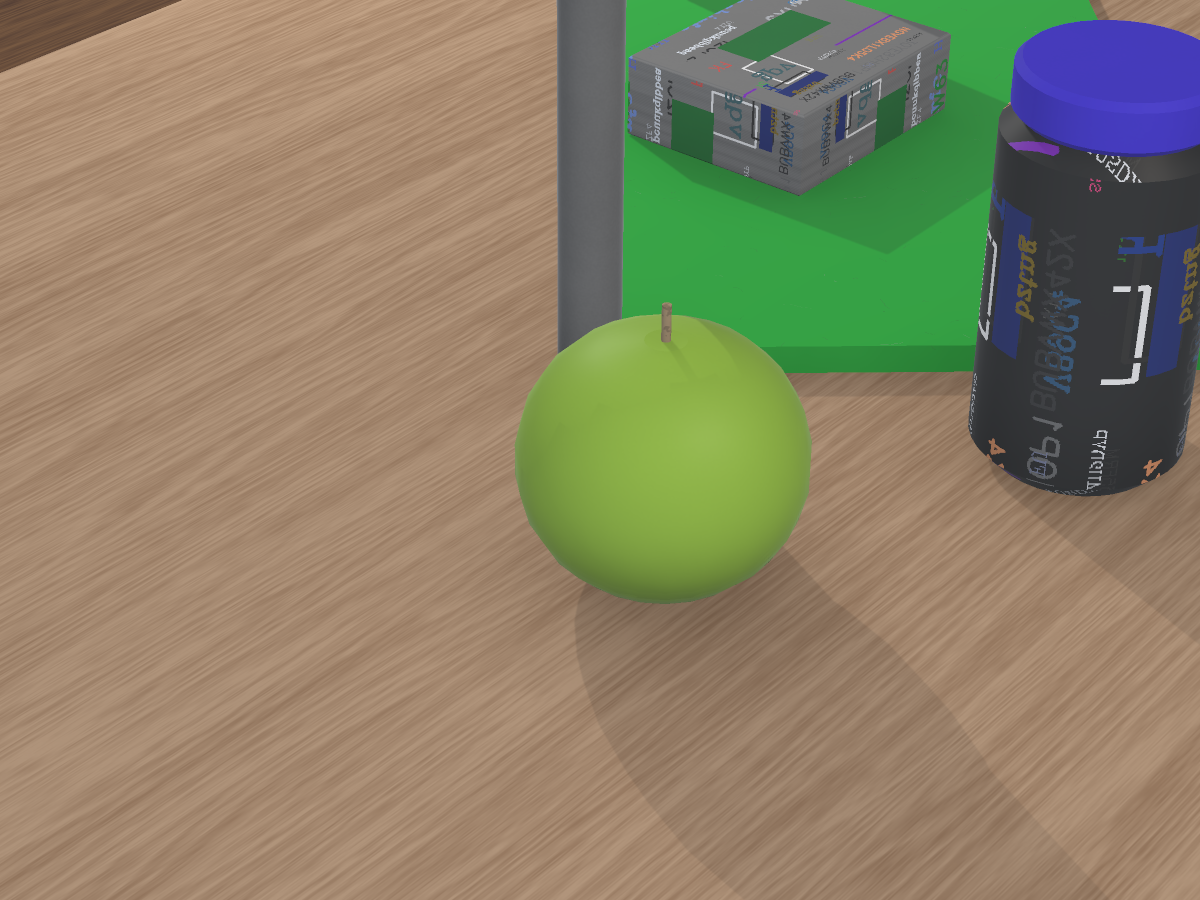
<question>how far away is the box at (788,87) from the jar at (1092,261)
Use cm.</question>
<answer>20.2 cm</answer>
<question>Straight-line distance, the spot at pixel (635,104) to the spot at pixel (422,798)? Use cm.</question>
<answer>33.8 cm</answer>
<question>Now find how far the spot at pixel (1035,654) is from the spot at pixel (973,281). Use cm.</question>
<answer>17.7 cm</answer>
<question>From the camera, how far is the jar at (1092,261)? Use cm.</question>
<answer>66.1 cm</answer>
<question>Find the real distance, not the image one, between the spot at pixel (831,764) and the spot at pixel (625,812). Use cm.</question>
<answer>5.3 cm</answer>
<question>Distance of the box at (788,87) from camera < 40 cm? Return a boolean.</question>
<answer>false</answer>
